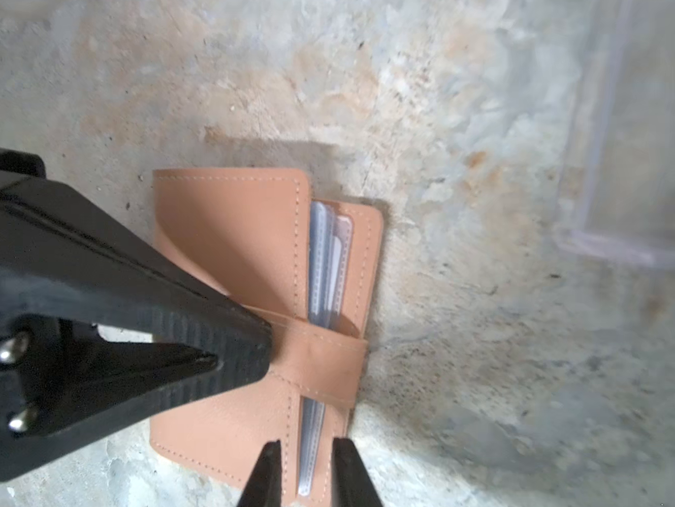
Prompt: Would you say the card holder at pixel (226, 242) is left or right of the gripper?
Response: left

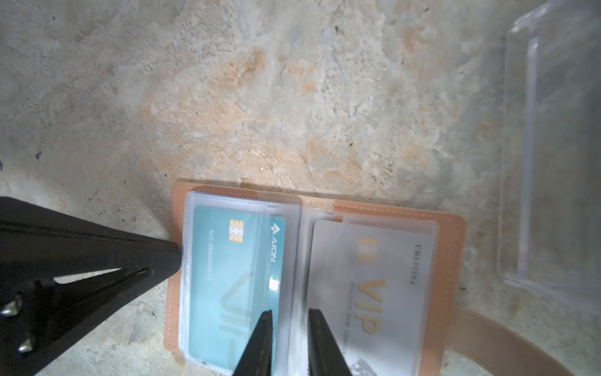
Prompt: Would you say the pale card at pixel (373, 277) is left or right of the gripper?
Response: right

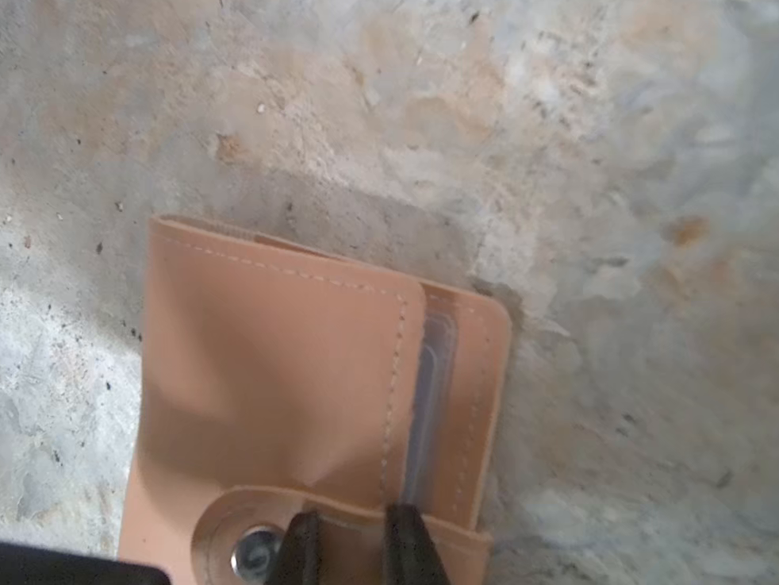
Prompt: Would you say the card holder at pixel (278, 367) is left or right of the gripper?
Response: left

